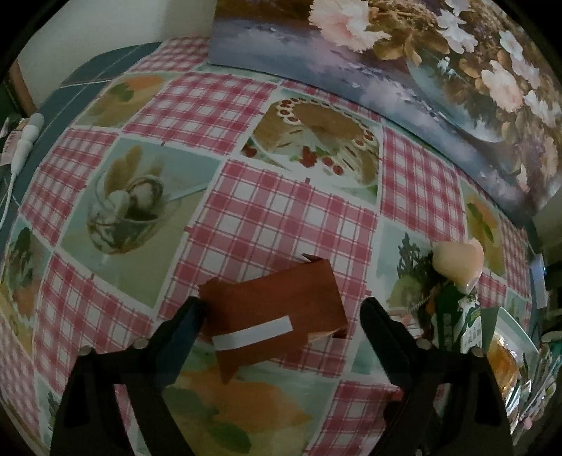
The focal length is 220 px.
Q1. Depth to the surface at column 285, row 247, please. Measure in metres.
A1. The camera is 0.137 m from the surface at column 285, row 247.

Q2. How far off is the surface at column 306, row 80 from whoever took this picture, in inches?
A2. Its depth is about 7.7 in.

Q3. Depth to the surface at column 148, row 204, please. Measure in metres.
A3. Maybe 0.132 m.

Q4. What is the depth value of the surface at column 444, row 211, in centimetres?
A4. Roughly 17.4 cm from the viewpoint.

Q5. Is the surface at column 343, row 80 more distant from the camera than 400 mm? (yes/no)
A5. No

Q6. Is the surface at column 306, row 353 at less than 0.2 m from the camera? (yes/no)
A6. Yes

